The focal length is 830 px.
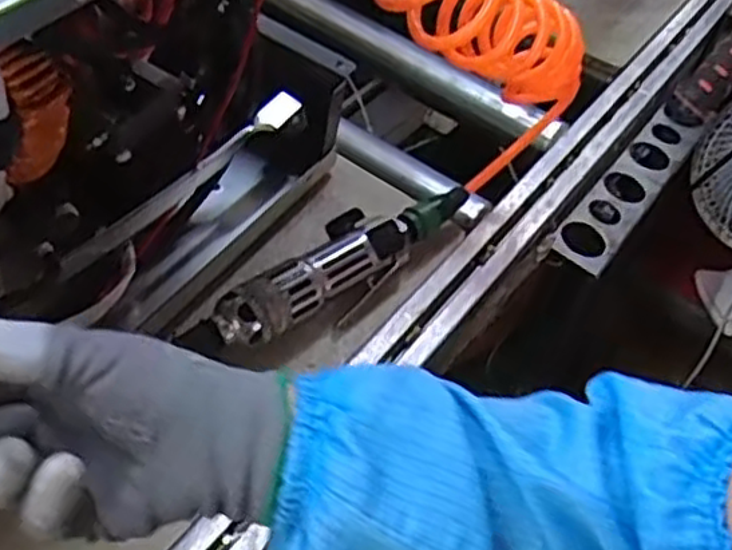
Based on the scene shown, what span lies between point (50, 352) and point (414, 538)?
15.8 centimetres

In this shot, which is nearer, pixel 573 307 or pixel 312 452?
pixel 312 452

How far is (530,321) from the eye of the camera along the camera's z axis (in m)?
1.299

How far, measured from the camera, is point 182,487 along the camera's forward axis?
33.3 centimetres

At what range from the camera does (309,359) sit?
1.825 ft

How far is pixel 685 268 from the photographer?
3.757 feet

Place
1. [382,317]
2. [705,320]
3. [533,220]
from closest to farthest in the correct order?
[382,317] < [533,220] < [705,320]

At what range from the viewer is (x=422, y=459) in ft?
1.107

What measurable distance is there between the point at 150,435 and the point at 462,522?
12.8cm

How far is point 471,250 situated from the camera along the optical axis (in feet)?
2.088

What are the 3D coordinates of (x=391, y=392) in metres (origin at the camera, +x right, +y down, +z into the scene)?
(0.011, 0.049, 0.350)

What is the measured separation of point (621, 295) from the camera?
1205mm

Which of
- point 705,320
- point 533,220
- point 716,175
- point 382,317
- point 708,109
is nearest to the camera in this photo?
point 382,317

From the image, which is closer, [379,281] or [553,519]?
[553,519]

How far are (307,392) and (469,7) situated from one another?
29.0 cm

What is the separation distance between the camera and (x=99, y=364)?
32.1 centimetres

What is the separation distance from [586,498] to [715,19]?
0.722 m

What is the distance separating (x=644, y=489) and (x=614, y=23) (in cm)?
65.9

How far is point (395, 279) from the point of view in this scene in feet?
1.985

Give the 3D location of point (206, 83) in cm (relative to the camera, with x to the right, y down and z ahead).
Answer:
(-12.6, -15.1, 65.4)

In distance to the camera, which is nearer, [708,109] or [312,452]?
[312,452]

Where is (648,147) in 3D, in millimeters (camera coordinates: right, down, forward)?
(272, -123, 813)

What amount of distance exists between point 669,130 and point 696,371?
488mm
